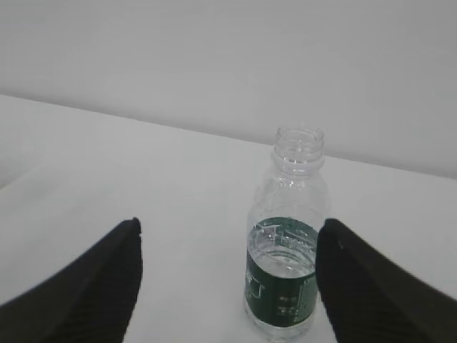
Operator: Suppose you drive the end effector forward by 200 mm. Would you still come up short of the bottle located at <289, 211>? Format: JSON
Robot: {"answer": false}
Operator: Which way is the bottle located at <289, 211>, left or right of the gripper jaws? Format: JSON
Robot: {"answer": "right"}
